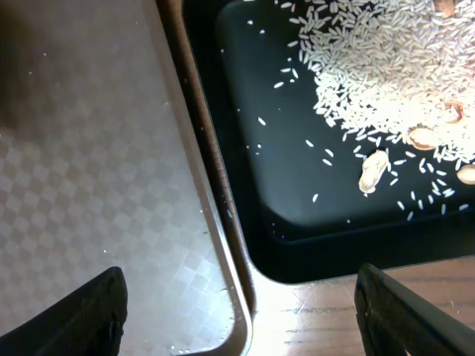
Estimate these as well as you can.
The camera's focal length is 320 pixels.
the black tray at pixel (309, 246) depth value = 22.0 cm
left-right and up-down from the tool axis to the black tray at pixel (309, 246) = 5.1 cm to the right and 6.4 cm down
